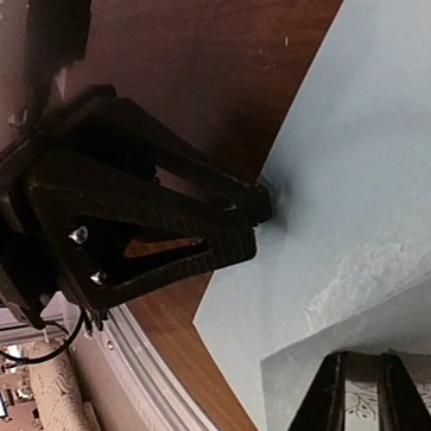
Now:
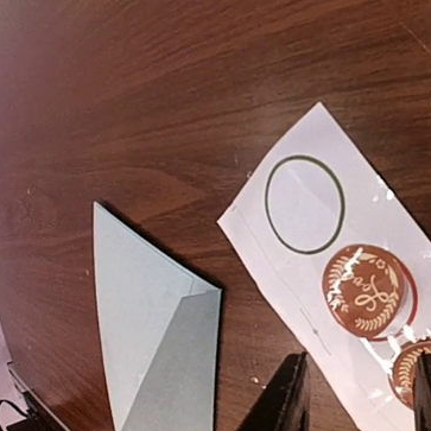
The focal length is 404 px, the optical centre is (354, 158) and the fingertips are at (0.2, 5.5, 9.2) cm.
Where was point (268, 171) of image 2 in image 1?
out of view
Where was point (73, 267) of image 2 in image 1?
[247, 35]
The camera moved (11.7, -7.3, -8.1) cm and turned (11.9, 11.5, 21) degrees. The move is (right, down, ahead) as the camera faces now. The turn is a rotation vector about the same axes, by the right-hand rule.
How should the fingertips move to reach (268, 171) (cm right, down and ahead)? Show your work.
Match in image 1: out of view, so can't triangulate
Depth by eye ≈ 13.9 cm
Right of the camera = (x − centre x) × depth ÷ focal length = (268 − 354) × 13.9 ÷ 404 = -3.0 cm
Down from the camera = (y − centre y) × depth ÷ focal length = (171 − 158) × 13.9 ÷ 404 = 0.4 cm
From the fingertips = (right, down, depth) − fingertips = (-3.0, 0.4, 13.9) − (0.2, 5.5, 9.2) = (-3.2, -5.1, 4.7) cm
Between the fingers? no
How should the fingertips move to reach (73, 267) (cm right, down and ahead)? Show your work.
Match in image 1: (247, 35)
Lens distortion: too large to triangulate
Depth by eye ≈ 23.3 cm
Right of the camera ≈ -20.2 cm
Down from the camera ≈ 7.8 cm
From the fingertips = (right, down, depth) − fingertips = (-20.2, 7.8, 23.3) − (0.2, 5.5, 9.2) = (-20.4, 2.3, 14.1) cm
Between the fingers? no
